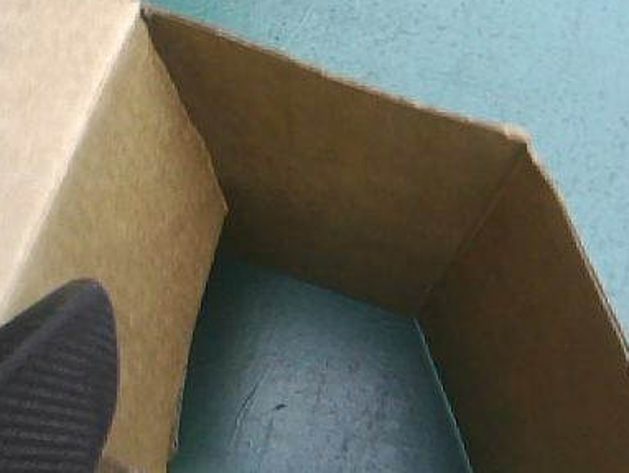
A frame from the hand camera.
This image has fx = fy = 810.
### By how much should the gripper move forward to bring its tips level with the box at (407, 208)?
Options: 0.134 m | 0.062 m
0.134 m

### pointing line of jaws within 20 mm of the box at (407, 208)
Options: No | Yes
No

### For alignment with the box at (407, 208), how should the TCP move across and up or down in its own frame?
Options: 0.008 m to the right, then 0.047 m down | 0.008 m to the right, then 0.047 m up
0.008 m to the right, then 0.047 m down

